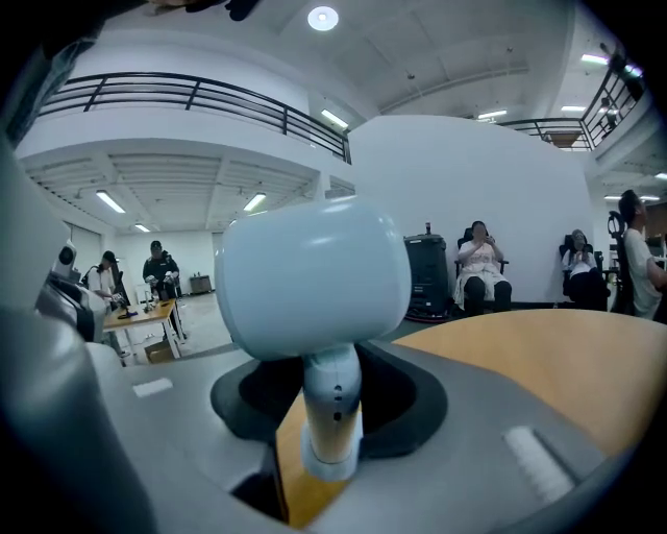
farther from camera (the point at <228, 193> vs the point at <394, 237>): The point at <228, 193>.
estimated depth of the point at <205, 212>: 3.5 m.
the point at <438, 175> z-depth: 1.7 m.
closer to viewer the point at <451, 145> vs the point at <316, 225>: The point at <316, 225>.
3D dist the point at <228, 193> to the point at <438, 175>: 3.7 m.
